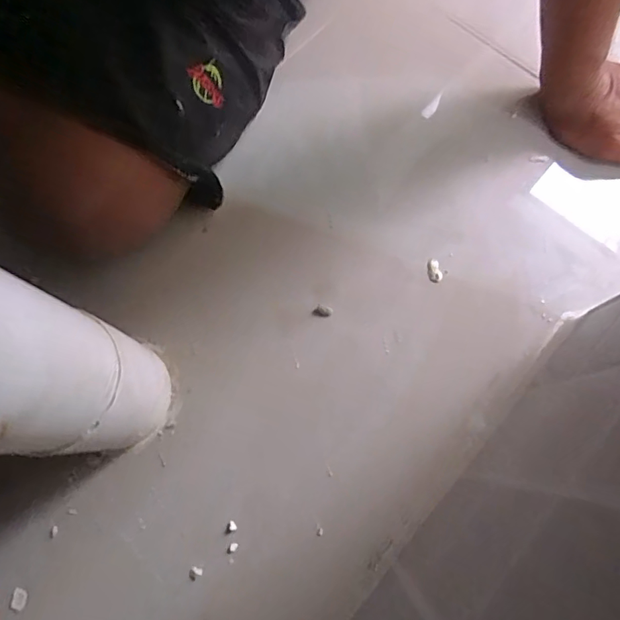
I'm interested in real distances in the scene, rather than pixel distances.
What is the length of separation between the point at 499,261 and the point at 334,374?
0.625 ft

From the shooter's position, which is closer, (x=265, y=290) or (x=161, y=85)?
(x=161, y=85)

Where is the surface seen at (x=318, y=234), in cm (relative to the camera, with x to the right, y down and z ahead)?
(0.8, -7.3, 46.1)

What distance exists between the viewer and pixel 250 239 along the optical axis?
1.504 ft

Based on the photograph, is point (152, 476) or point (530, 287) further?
point (530, 287)

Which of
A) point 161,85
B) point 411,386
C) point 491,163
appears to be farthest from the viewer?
point 491,163

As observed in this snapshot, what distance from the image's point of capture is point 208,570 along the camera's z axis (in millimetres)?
372

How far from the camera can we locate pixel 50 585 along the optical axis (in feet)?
1.21

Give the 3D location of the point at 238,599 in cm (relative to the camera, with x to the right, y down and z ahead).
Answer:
(-5.5, 22.1, 36.3)

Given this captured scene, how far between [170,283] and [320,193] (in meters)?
0.17

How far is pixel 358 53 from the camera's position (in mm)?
510

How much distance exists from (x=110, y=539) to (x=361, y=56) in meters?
0.52

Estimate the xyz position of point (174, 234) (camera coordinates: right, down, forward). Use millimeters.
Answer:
(-125, -70, 442)

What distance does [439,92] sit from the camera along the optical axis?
50.2 cm

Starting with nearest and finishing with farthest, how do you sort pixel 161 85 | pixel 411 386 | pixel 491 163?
pixel 161 85 → pixel 411 386 → pixel 491 163

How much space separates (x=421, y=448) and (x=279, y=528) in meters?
0.13

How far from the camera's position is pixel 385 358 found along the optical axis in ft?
1.37

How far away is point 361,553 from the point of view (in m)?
0.36

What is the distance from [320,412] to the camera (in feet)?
1.34

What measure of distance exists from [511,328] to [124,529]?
0.37 meters

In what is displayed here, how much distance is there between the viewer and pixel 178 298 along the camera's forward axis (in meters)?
0.43

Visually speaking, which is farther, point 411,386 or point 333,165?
point 333,165

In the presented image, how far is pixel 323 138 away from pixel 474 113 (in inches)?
6.38
